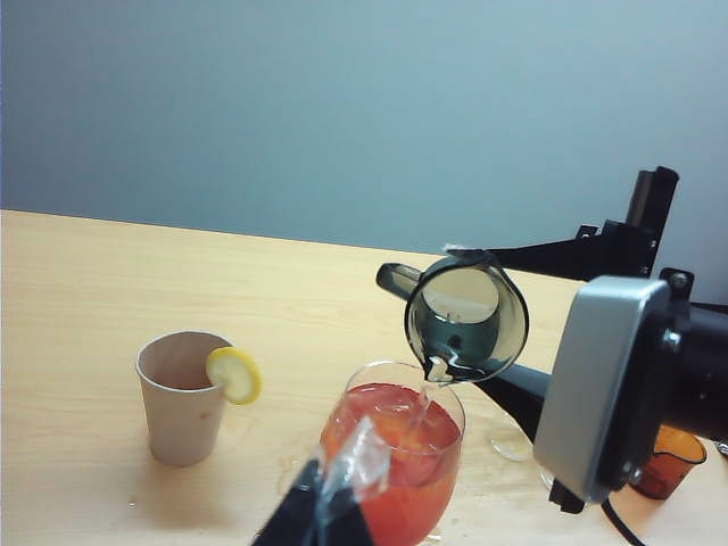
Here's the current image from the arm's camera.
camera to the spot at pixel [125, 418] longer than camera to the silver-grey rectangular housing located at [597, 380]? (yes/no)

Yes

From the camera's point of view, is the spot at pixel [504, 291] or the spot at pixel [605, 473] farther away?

spot at pixel [504, 291]

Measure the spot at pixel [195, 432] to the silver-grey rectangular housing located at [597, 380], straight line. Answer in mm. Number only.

340

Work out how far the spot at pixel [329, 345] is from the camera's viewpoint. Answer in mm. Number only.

613

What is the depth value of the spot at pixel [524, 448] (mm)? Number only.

540

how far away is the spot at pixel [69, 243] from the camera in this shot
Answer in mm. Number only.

672

